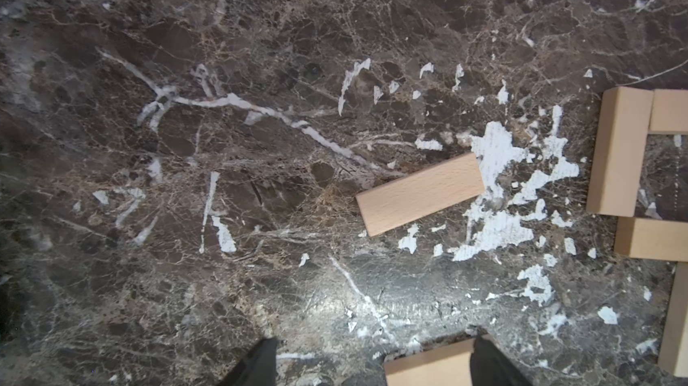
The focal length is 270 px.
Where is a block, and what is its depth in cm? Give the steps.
Location: (408, 198)
Edge pixels: (362, 216), (480, 172)
Apparent span = sqrt((480 - 362)^2 + (216 - 172)^2) = 126 px
True span: about 8.9 cm
Depth = focal length * true span / apparent span = 270 * 8.9 / 126 = 19.1 cm
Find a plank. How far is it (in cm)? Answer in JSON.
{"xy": [646, 237], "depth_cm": 21.2}
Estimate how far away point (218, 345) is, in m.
0.201
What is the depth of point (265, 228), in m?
0.197
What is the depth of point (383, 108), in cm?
19.8
